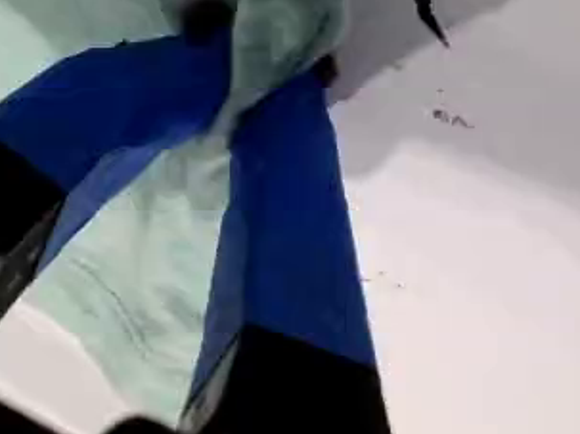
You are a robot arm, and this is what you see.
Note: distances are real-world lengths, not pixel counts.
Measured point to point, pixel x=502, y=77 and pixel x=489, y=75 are 0.2 cm apart.
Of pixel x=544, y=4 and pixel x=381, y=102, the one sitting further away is pixel x=381, y=102.
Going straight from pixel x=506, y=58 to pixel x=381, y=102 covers 2.2 cm.
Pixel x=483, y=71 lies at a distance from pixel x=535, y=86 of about 0.7 cm.
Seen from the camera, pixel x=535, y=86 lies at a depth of 13.0 cm.
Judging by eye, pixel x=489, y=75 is 13.1 cm from the camera.
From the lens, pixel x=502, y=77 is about 13.1 cm away.
